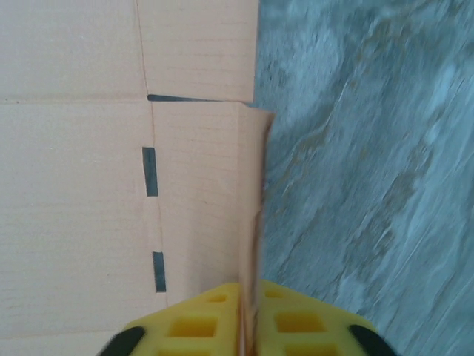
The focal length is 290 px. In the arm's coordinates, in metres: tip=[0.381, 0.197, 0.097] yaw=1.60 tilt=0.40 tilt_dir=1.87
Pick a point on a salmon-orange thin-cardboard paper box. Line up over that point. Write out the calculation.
Salmon-orange thin-cardboard paper box: pixel (83, 225)
Going straight down, the gripper lands at: (193, 210)
Error right in the image: about -0.052 m
Error up in the image: about -0.003 m
Image right, in the arm's axes = (cos(yaw), sin(yaw)) = (cos(1.60), sin(1.60)) = (-0.029, 1.000)
Image up, in the arm's axes = (-sin(yaw), cos(yaw)) = (-1.000, -0.029)
Move = error right * image right + error up * image up = -0.052 * (-0.029, 1.000) + (-0.003) * (-1.000, -0.029) = (0.005, -0.052) m
New position = tip + move = (0.381, 0.197) + (0.005, -0.052) = (0.386, 0.145) m
Length of the move = sqrt(0.005^2 + (-0.052)^2) = 0.052 m
Lined up already (within 0.02 m)? 0.052 >= 0.02, so no
